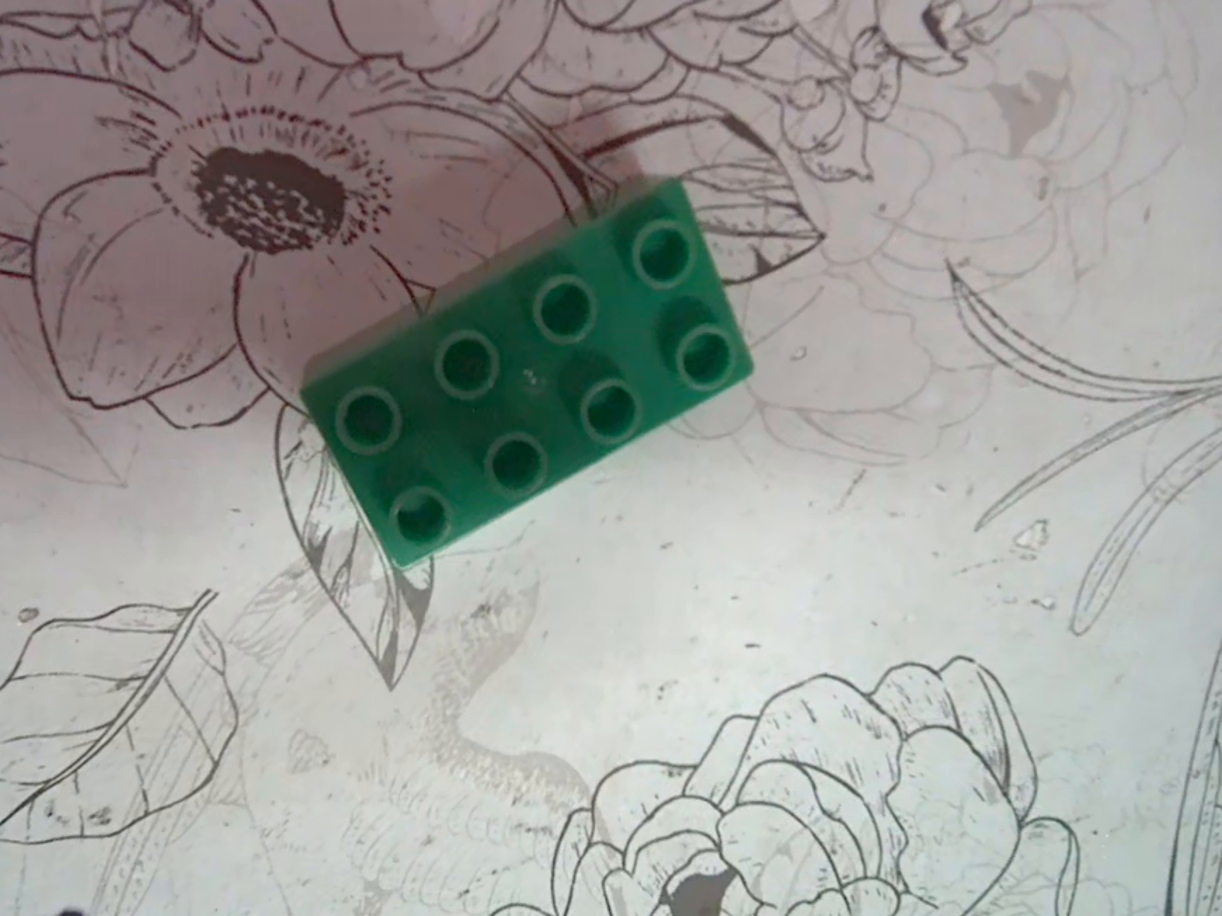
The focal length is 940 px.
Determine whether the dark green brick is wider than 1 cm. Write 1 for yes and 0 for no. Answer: 1
